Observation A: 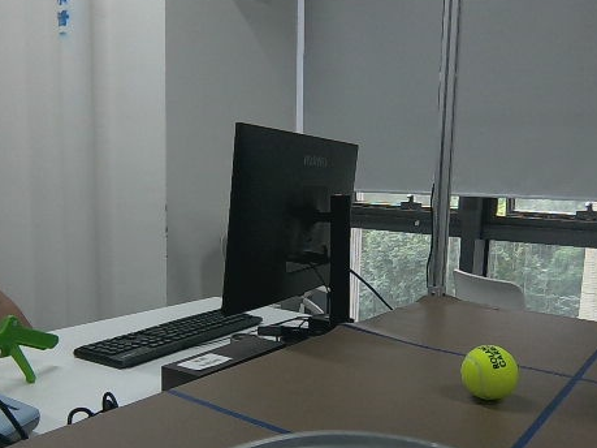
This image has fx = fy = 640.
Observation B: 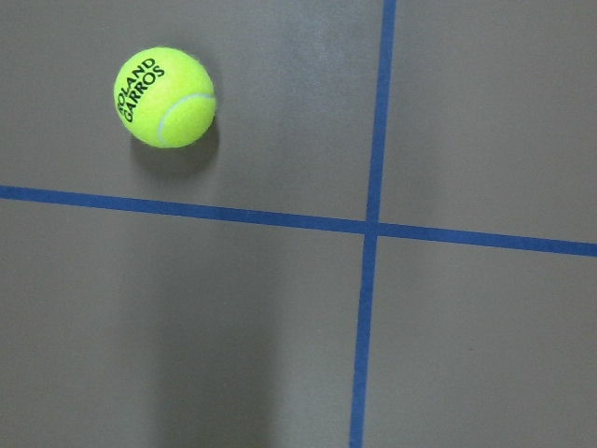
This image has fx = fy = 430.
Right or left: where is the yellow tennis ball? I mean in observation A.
right
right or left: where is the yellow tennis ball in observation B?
left
